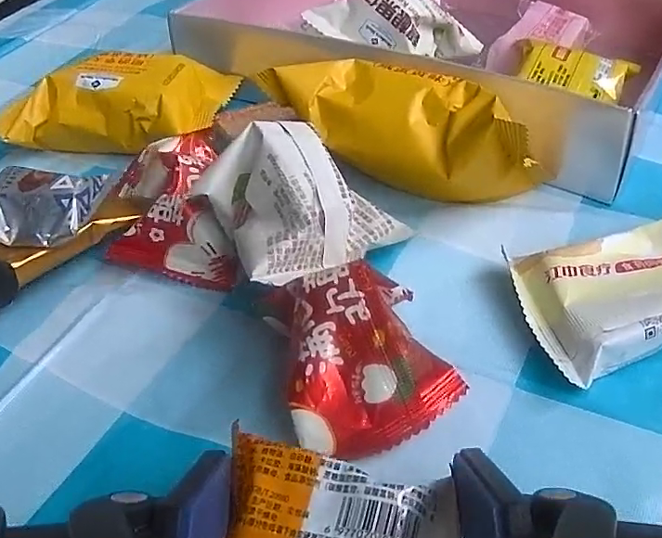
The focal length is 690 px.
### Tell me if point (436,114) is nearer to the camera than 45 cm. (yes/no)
yes

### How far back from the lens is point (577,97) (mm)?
258 mm

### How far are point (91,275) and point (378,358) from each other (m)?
0.132 m

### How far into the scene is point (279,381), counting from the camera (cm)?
21.4 cm

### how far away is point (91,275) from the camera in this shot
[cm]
25.9 cm

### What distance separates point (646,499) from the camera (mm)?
173 mm

